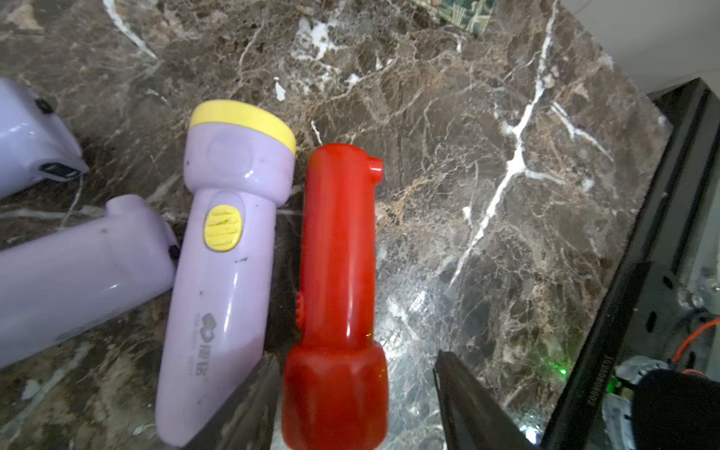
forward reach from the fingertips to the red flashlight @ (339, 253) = 2.8 centimetres.
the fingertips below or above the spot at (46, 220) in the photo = Below.
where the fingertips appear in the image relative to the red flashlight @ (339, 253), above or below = Below.
